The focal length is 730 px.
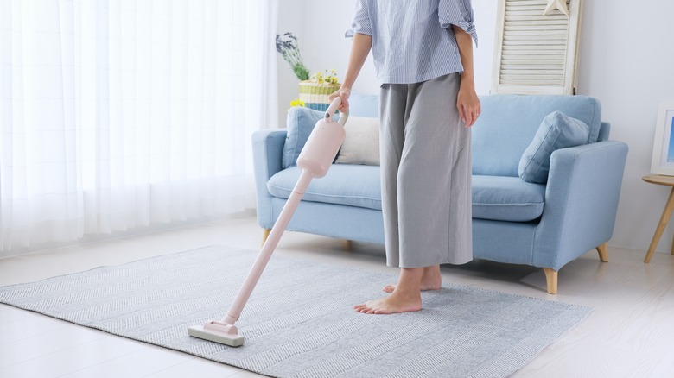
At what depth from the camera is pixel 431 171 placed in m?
2.43

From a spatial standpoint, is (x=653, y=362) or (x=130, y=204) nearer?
(x=653, y=362)

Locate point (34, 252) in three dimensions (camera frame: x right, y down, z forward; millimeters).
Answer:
(-1365, 287, 3318)

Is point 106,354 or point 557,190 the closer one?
point 106,354

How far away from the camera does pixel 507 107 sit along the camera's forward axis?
3594 millimetres

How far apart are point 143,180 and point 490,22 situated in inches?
85.5

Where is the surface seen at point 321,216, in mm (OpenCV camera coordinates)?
(-70, 127, 3422)

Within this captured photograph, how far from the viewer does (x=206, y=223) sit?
4.30 meters

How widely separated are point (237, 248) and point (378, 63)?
1405 mm

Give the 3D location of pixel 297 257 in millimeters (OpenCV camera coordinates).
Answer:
(-183, 319, 3408)

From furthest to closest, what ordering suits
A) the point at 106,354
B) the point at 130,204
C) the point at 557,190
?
the point at 130,204 → the point at 557,190 → the point at 106,354

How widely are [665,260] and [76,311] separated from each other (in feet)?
9.31

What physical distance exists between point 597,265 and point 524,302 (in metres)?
0.98

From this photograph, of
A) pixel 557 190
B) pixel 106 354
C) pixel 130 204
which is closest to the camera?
pixel 106 354

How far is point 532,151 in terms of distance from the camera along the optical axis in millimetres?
2992

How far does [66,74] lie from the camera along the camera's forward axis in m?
3.35

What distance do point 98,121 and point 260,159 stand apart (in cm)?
80

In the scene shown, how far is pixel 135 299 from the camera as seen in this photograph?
8.37 ft

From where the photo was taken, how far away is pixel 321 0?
16.4 feet

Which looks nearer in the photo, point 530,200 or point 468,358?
point 468,358

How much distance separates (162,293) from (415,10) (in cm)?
133

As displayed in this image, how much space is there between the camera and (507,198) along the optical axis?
2930mm

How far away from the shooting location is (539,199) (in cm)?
288
